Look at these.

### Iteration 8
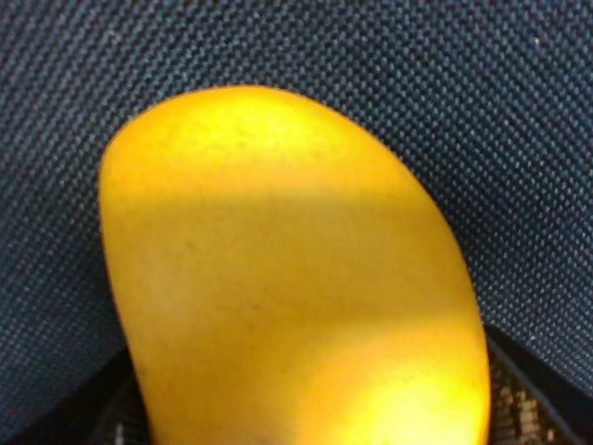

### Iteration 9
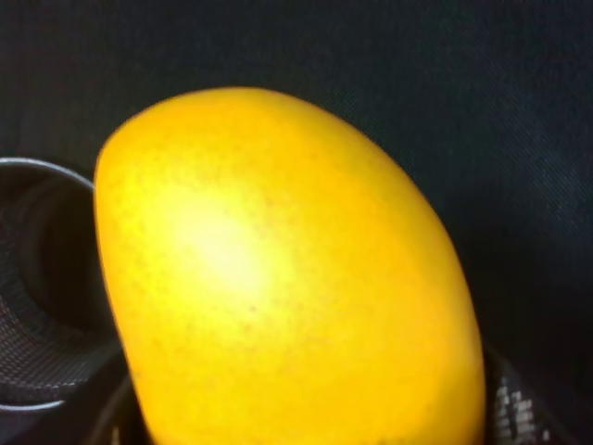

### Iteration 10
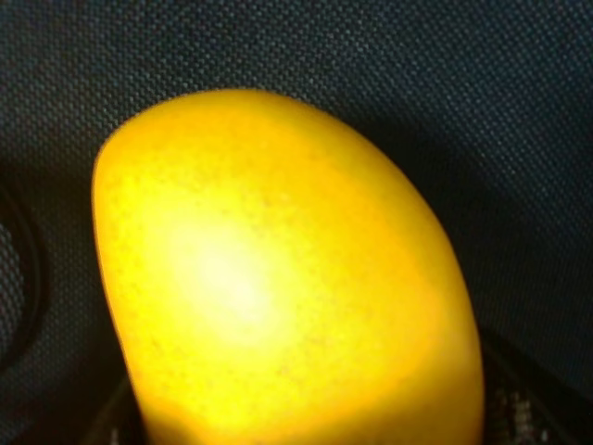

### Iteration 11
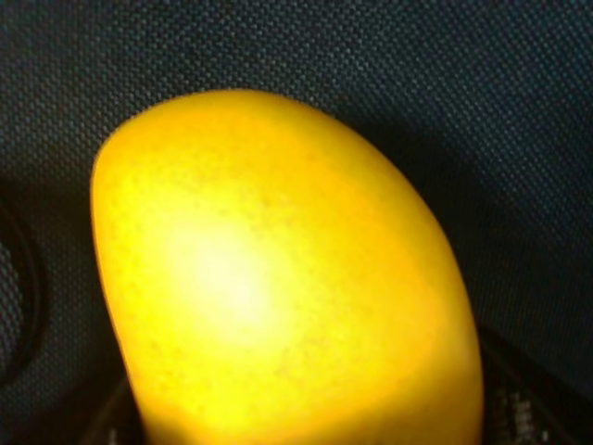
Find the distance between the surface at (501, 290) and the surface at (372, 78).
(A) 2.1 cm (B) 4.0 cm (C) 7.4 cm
C

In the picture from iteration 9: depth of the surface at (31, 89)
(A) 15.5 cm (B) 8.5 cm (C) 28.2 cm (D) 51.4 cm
C

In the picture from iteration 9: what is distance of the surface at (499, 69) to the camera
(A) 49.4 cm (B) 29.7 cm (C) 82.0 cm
B

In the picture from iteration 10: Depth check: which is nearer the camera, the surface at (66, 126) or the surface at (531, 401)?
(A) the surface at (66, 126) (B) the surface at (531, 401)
B

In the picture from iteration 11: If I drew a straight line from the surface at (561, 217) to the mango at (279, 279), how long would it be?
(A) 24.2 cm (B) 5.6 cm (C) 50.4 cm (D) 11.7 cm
D

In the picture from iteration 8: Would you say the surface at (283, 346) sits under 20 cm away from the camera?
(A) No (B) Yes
B

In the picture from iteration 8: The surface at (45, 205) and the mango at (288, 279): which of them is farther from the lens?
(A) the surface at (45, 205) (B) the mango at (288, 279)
A

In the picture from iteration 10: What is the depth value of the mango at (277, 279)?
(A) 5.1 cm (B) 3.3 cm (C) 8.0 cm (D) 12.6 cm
C

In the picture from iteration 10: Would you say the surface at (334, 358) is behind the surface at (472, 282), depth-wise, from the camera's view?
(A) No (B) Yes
A

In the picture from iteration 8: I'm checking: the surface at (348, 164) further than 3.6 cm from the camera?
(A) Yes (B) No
A

